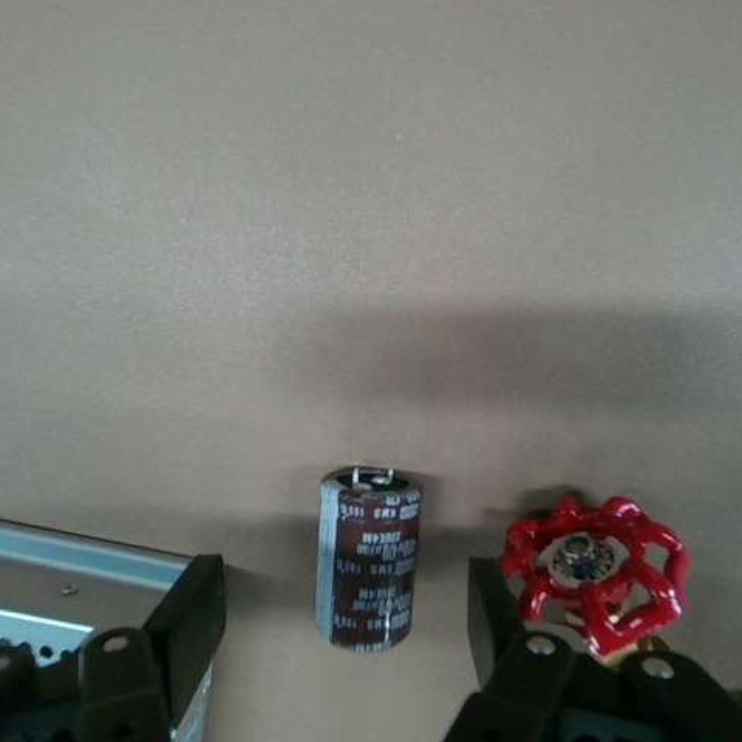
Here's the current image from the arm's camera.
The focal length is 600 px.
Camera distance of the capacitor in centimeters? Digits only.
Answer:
16.5
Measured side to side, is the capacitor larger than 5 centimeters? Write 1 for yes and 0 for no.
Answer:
0
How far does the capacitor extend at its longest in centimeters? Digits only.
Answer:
5.3
